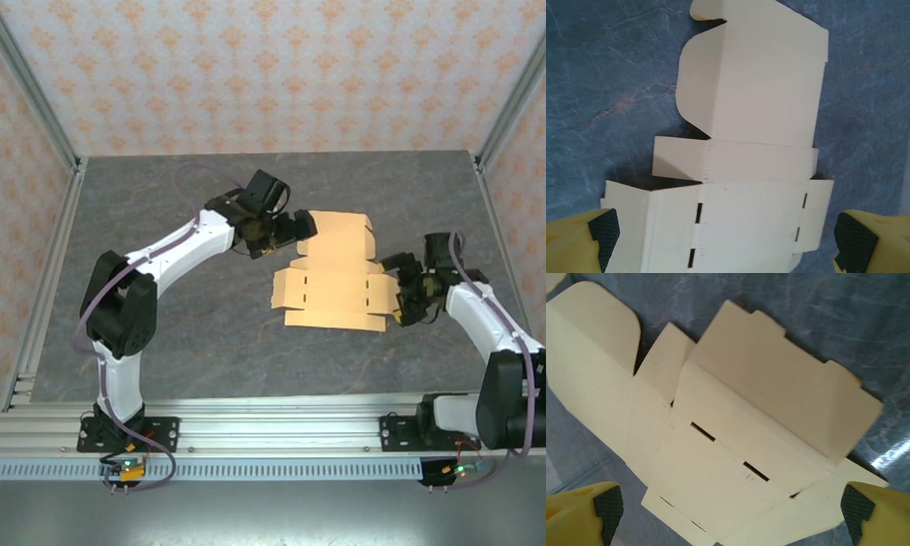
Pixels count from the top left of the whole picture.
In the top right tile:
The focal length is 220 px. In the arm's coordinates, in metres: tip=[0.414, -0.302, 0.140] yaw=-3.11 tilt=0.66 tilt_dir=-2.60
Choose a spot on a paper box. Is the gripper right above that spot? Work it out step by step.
Paper box: at (756, 85)
Spot straight below the gripper: (649, 161)
Gap right in the picture ≈ 0.098 m
Gap up in the picture ≈ 0.065 m
Picture right, in the arm's axes = (cos(yaw), sin(yaw)) = (cos(-3.11), sin(-3.11)) = (-1.000, -0.032)
Picture up, in the arm's axes = (-sin(yaw), cos(yaw)) = (0.032, -1.000)
Move = gap right × picture right + gap up × picture up = 0.098 × (-1.000, -0.032) + 0.065 × (0.032, -1.000) = (-0.096, -0.068) m
New position = tip + move = (0.414, -0.302) + (-0.096, -0.068) = (0.318, -0.370) m
Length of the move = √((-0.096)² + (-0.068)²) = 0.118 m
Lined up (within 0.02 m)? 0.118 ≥ 0.02, so no
